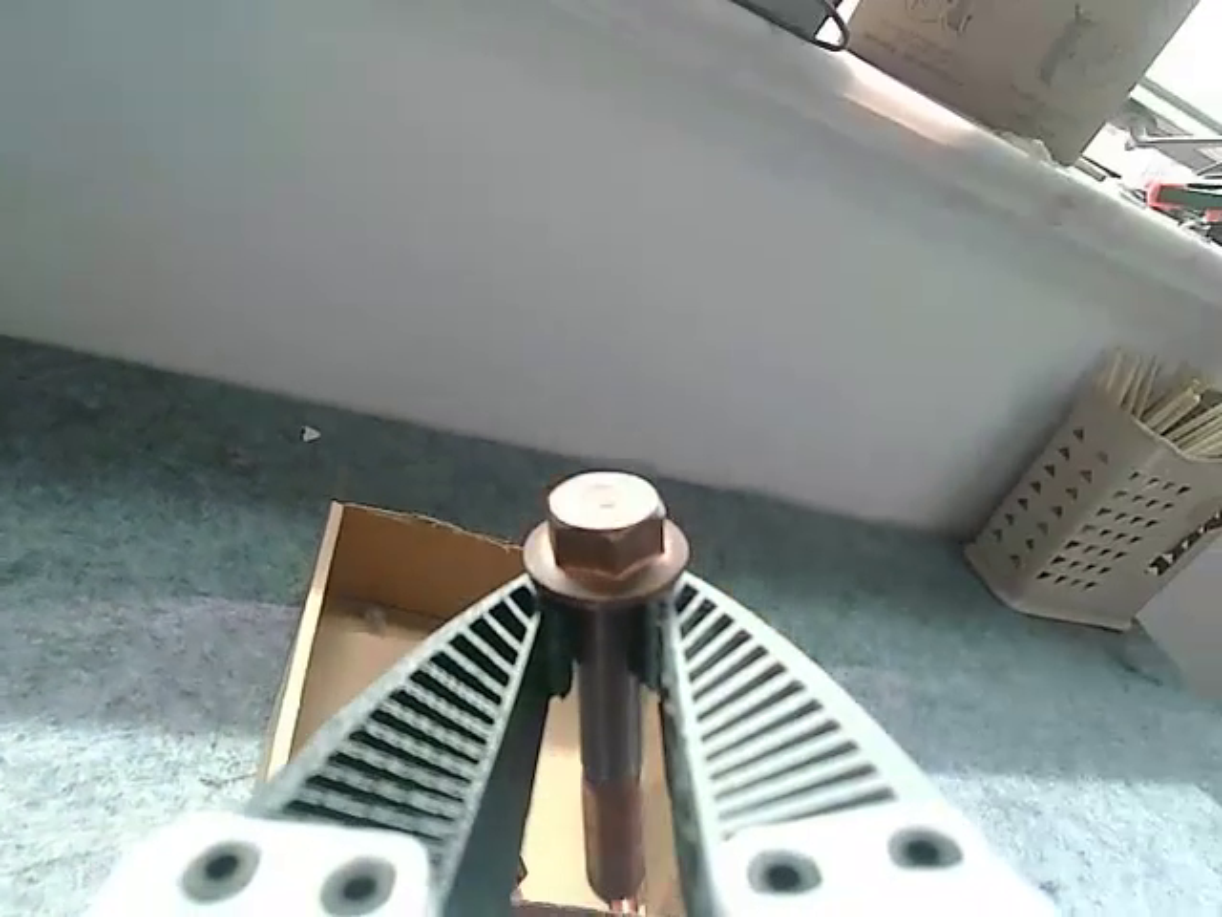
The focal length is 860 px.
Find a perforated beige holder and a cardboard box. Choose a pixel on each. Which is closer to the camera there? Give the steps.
Perforated beige holder: pixel (1110, 514), depth ≈ 55.0 cm
Cardboard box: pixel (396, 574), depth ≈ 37.1 cm
Comparison: 37.1 < 55.0
Closer: cardboard box
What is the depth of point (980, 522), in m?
0.663
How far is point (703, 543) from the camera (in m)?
0.531
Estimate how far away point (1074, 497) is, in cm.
56.3
